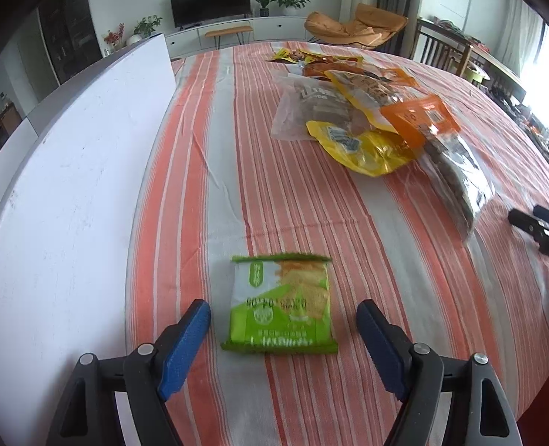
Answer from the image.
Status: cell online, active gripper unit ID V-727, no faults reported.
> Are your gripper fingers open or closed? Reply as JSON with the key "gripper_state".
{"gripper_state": "open"}
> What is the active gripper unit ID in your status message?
V-727
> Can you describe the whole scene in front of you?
I'm looking down a long table covered with a striped cloth, with a small packet close to my gripper and a group of shiny packets farther along. A large white surface runs along the left side. In the background there is a room with a brown chair, a white cabinet and some plants.
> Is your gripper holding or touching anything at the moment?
No, my gripper looks empty, with its two fingers apart.
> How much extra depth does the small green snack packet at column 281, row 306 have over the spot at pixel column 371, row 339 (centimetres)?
2.4 cm
